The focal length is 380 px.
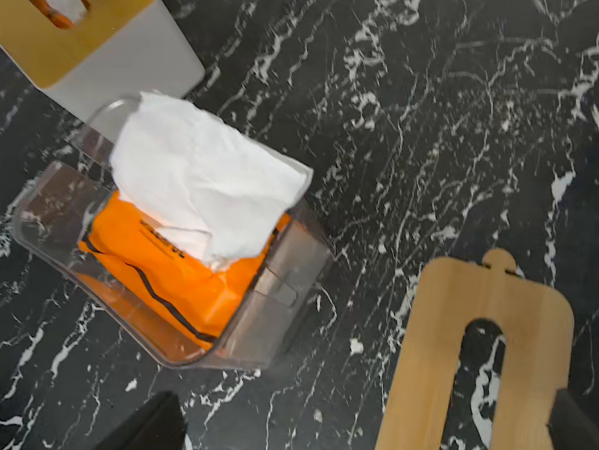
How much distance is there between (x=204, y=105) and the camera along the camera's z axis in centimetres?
43.5

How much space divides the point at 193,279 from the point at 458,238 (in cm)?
19.9

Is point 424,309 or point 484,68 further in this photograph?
point 484,68

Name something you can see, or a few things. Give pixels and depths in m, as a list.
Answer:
- crumpled white sheet (198, 181): 0.257 m

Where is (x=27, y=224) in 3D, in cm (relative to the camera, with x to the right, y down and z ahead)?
(-18.1, -0.3, 30.0)

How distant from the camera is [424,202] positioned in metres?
0.316

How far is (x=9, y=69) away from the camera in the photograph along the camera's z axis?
55.8cm

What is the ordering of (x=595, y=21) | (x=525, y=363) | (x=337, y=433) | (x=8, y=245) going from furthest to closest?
(x=8, y=245) > (x=595, y=21) > (x=337, y=433) > (x=525, y=363)

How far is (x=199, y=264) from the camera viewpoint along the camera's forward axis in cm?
26.3

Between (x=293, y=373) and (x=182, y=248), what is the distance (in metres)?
0.121

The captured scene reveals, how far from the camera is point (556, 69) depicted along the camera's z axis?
0.314 meters

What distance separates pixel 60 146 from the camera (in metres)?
0.477

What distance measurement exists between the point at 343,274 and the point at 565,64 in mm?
280

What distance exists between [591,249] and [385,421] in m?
0.194

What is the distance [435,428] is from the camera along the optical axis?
25.8 cm

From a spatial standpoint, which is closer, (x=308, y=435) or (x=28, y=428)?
(x=308, y=435)

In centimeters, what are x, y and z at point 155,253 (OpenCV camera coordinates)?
(-9.4, 1.6, 28.4)

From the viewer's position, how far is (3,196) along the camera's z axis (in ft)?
1.554
